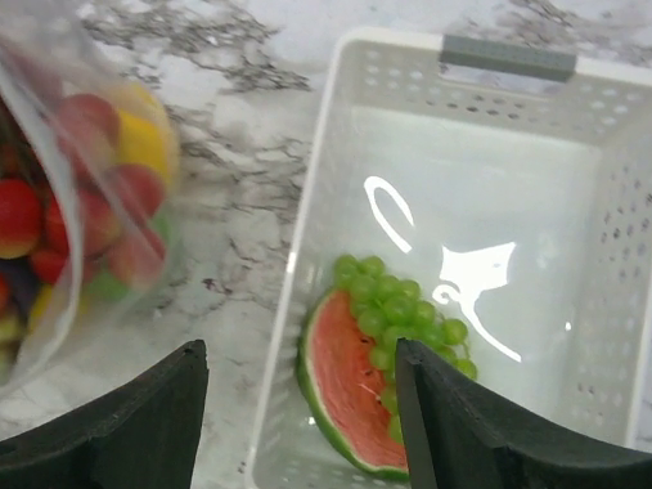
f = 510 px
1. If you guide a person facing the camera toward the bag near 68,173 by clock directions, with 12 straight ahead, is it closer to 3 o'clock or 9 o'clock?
3 o'clock
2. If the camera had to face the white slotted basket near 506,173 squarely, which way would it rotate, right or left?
Right
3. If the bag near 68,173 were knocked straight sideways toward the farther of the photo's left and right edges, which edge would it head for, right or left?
Right
